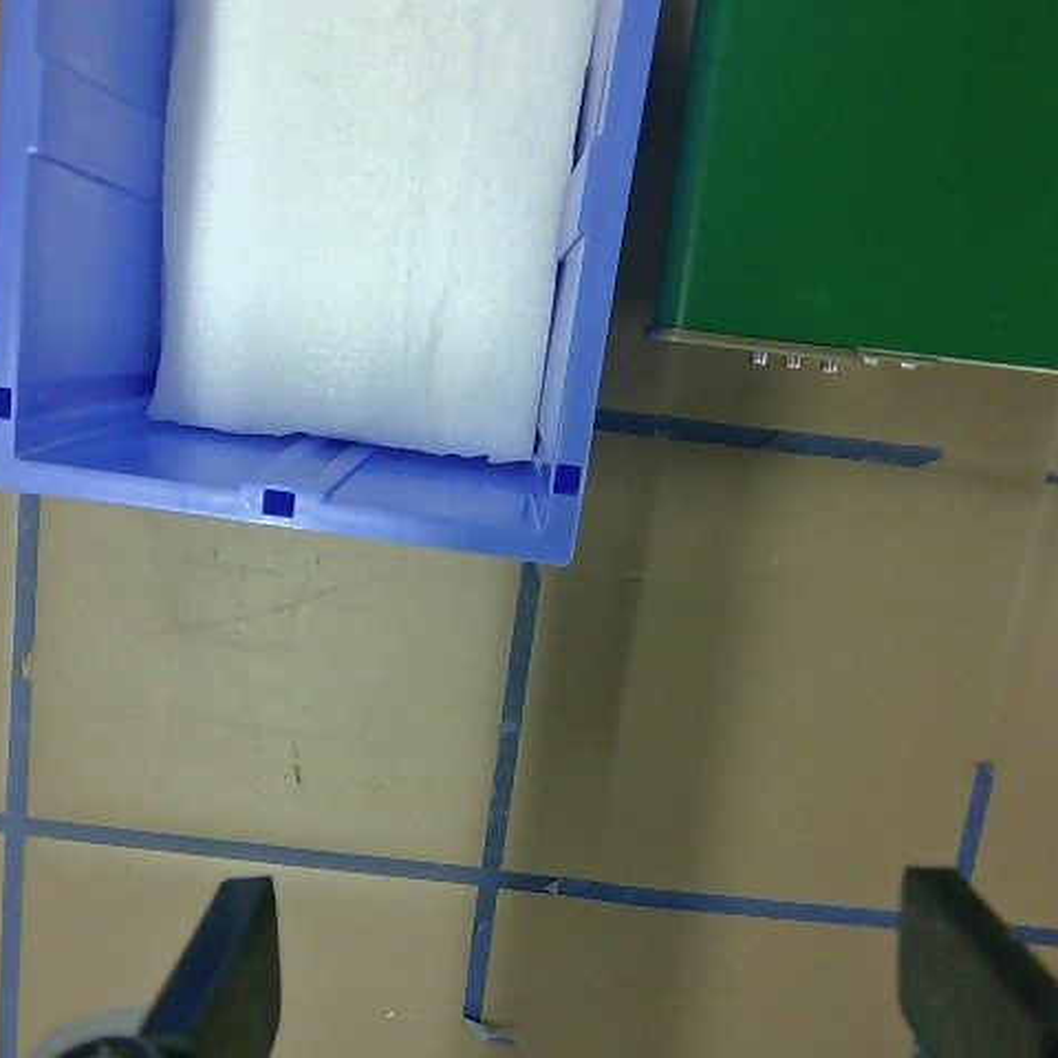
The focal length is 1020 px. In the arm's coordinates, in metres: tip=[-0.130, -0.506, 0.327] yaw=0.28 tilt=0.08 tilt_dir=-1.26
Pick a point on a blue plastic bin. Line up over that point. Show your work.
Blue plastic bin: at (78, 236)
Where the gripper would land: (526, 528)
Offset right in the picture ~ -0.160 m
Offset up in the picture ~ 0.125 m
Picture right, in the arm's axes = (cos(yaw), sin(yaw)) = (cos(0.28), sin(0.28)) = (0.961, 0.276)
Picture up, in the arm's axes = (-sin(yaw), cos(yaw)) = (-0.276, 0.961)
Move = offset right * picture right + offset up * picture up = -0.160 * (0.961, 0.276) + 0.125 * (-0.276, 0.961) = (-0.188, 0.076) m
New position = tip + move = (-0.130, -0.506) + (-0.188, 0.076) = (-0.318, -0.430) m
Distance to move = sqrt((-0.188)**2 + 0.076**2) = 0.203 m
Lined up before the move (within 0.02 m)? 0.203 >= 0.02, so no
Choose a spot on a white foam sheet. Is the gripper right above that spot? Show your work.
White foam sheet: at (371, 153)
Where the gripper would land: (526, 528)
Offset right in the picture ~ -0.064 m
Offset up in the picture ~ 0.164 m
Picture right, in the arm's axes = (cos(yaw), sin(yaw)) = (cos(0.28), sin(0.28)) = (0.961, 0.276)
Picture up, in the arm's axes = (-sin(yaw), cos(yaw)) = (-0.276, 0.961)
Move = offset right * picture right + offset up * picture up = -0.064 * (0.961, 0.276) + 0.164 * (-0.276, 0.961) = (-0.107, 0.140) m
New position = tip + move = (-0.130, -0.506) + (-0.107, 0.140) = (-0.237, -0.366) m
Distance to move = sqrt((-0.107)**2 + 0.140**2) = 0.176 m
Lined up (within 0.02 m)? 0.176 >= 0.02, so no
